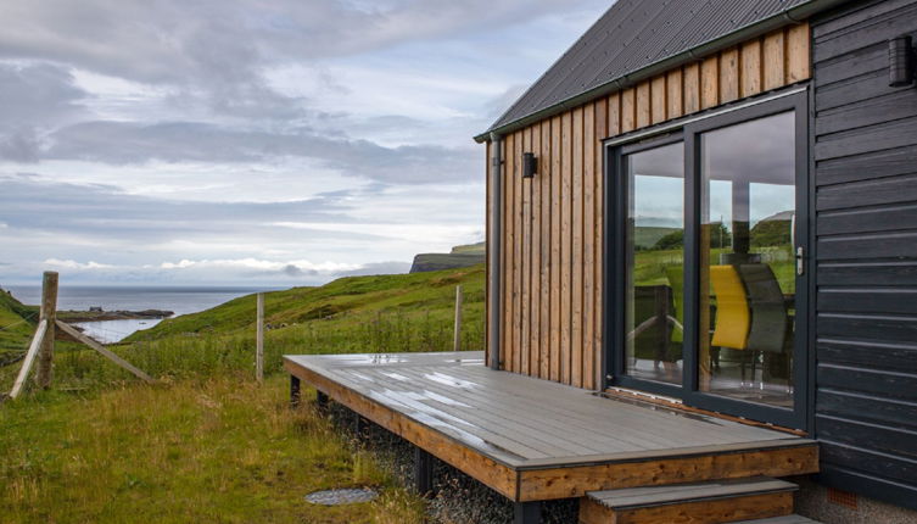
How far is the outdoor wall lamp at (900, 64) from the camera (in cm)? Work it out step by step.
Edges: (902, 35), (902, 87)
True size ≈ 22.9 cm
Size in the image = 87 - 35 = 52 px
Focal length ≈ 730 px
Distance = focal length * true size / size in the image = 730 * 22.9 / 52 = 321.5 cm
